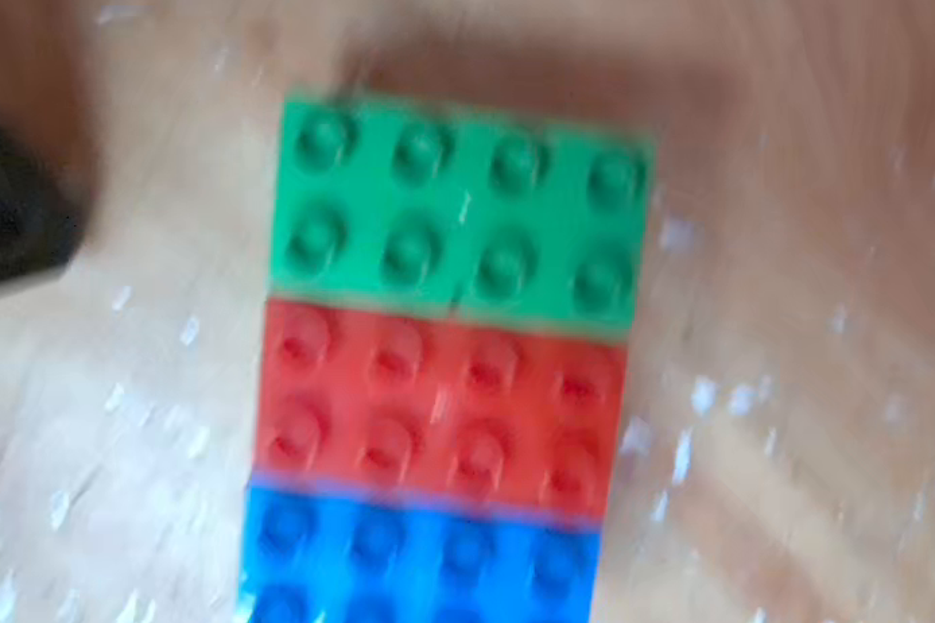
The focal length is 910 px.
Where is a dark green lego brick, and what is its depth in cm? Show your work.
Location: (441, 212)
Edge pixels: (277, 190), (643, 241)
Size in the image = sqrt((643 - 277)^2 + (241 - 190)^2) = 370 px
Actual size: about 6.3 cm
Distance = focal length * actual size / size in the image = 910 * 6.3 / 370 = 15.5 cm
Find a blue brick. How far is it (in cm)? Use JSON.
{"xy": [433, 595], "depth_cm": 16.1}
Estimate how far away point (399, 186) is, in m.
0.153
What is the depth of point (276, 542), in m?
0.159
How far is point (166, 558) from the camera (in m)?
0.206
